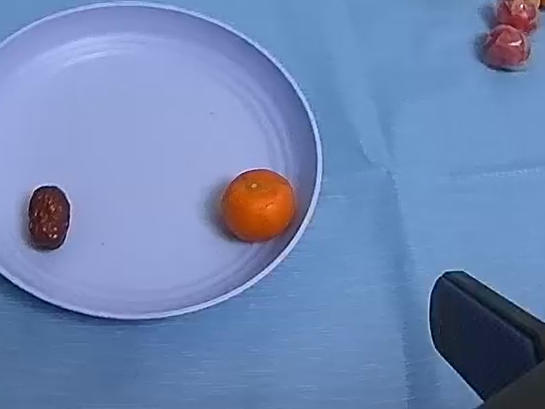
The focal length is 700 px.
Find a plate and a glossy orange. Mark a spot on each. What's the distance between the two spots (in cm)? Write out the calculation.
Plate: at (126, 104), depth ≈ 39.9 cm
Glossy orange: at (256, 207), depth ≈ 34.2 cm
Offset across the image ≈ 8.7 cm
Depth offset = 39.9 - 34.2 = 5.7 cm
Straight-line distance = √(offset across the image² + depth offset²) = √(8.7² + 5.7²) = 10.4 cm
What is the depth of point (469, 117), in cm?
42.6
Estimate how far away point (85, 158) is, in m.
0.376
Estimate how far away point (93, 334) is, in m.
0.320
